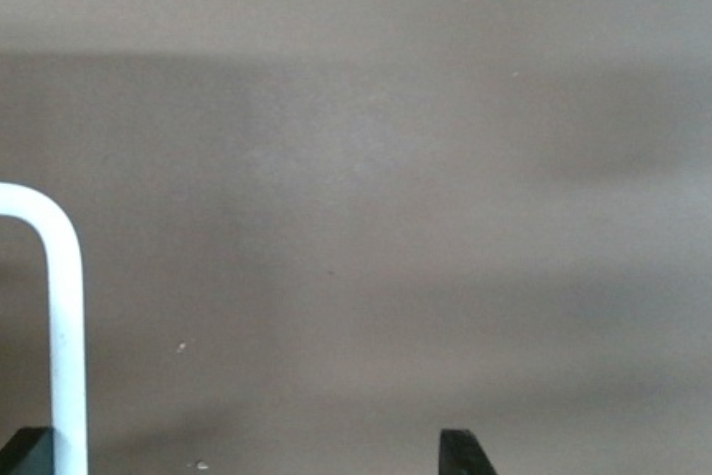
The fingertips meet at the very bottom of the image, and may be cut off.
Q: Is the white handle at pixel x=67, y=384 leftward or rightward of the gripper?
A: left
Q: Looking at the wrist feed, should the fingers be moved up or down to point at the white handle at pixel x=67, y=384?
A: up
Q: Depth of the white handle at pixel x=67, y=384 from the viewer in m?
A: 0.138
